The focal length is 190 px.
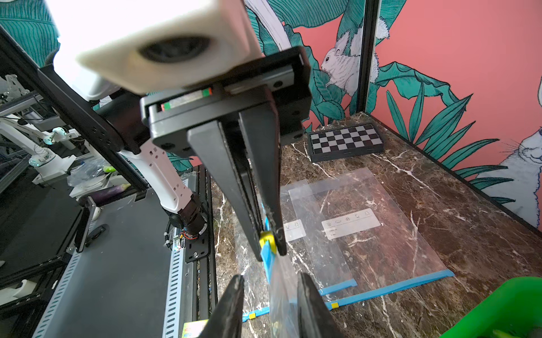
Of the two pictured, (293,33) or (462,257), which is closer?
(462,257)

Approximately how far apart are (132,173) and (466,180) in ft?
3.71

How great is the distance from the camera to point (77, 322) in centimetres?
49.7

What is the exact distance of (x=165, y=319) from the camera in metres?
0.45

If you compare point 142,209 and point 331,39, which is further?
point 142,209

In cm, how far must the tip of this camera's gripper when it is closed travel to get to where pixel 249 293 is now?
41.7

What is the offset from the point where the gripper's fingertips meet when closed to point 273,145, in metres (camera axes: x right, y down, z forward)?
(0.002, -0.064, 0.005)

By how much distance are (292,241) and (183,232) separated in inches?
13.27

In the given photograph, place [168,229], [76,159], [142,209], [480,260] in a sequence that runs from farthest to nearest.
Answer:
[76,159]
[142,209]
[168,229]
[480,260]

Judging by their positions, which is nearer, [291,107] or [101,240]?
[291,107]

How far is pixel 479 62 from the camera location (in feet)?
1.42

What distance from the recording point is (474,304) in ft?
1.16

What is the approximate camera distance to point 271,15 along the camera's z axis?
58.4 centimetres

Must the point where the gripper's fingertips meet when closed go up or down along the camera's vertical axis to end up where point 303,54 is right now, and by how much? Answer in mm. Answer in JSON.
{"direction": "up", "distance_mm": 113}

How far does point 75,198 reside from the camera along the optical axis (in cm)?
85.3

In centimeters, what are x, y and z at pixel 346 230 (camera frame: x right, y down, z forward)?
(20.5, 14.0, 49.9)

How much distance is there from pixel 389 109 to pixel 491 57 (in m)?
0.31

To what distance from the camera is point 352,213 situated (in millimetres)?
527

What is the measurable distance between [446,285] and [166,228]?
29.48 inches

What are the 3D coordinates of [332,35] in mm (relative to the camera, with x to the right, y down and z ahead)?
(223, -453, 665)

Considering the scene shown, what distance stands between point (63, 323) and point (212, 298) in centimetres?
42.1

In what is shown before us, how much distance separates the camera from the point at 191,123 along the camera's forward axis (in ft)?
0.33

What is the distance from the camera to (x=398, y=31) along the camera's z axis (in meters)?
0.59

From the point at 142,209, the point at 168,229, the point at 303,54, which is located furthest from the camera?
the point at 142,209

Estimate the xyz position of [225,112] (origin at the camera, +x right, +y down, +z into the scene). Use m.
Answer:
(-0.023, -0.030, 0.100)

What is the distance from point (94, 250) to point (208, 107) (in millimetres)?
829

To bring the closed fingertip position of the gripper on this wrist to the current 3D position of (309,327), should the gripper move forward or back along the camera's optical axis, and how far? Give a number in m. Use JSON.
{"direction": "back", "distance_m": 0.027}
